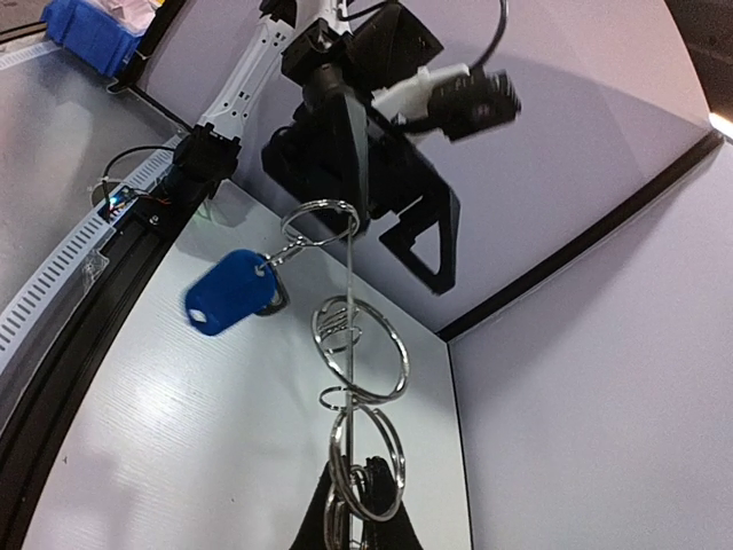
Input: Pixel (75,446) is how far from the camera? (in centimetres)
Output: Around 29.4 cm.
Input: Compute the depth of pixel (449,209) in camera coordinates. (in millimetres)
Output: Depth: 268 mm.
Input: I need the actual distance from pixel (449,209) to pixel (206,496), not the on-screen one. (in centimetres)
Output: That's roughly 38.6 cm.
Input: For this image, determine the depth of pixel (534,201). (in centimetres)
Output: I'd say 82.6 cm.
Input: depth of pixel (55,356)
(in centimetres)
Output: 33.0 cm from the camera.
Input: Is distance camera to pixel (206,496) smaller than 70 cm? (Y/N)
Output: Y.
